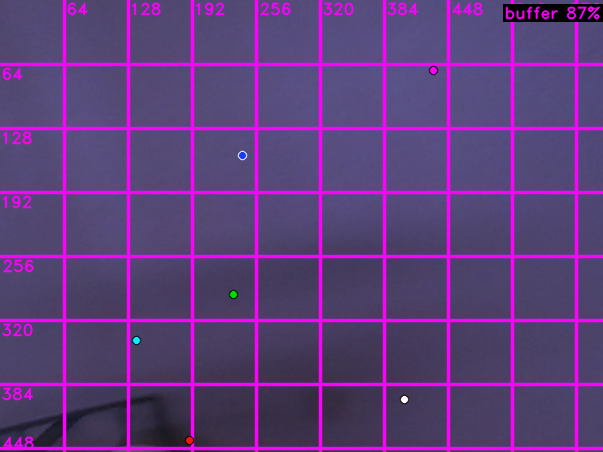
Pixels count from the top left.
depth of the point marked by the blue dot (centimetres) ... 45.5
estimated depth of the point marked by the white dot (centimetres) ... 46.1
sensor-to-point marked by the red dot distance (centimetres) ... 47.3
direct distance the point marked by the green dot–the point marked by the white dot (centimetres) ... 13.6
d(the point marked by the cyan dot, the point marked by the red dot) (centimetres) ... 8.0
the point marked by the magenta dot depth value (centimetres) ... 44.3
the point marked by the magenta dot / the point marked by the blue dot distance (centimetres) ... 13.1
